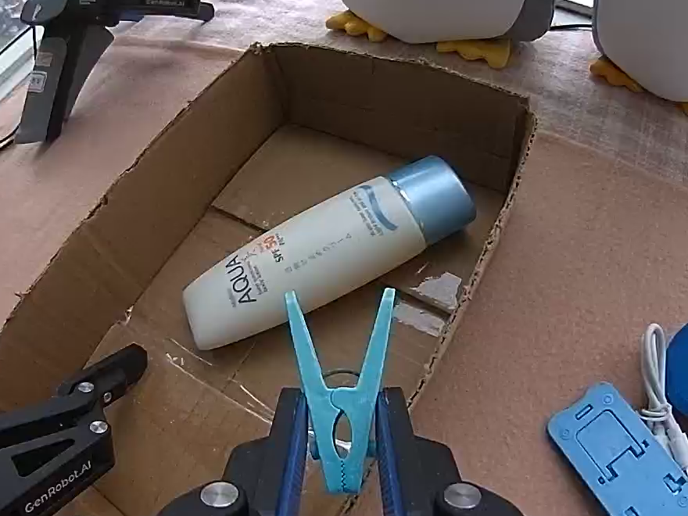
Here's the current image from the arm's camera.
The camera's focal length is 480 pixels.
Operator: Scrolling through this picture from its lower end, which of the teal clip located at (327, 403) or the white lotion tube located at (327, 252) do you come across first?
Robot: The teal clip
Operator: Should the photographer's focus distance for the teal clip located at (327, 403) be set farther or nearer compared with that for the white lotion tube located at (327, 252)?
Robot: Nearer
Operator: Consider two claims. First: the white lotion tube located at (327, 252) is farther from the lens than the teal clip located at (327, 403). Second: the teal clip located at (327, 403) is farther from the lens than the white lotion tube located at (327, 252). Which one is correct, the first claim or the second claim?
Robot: The first claim
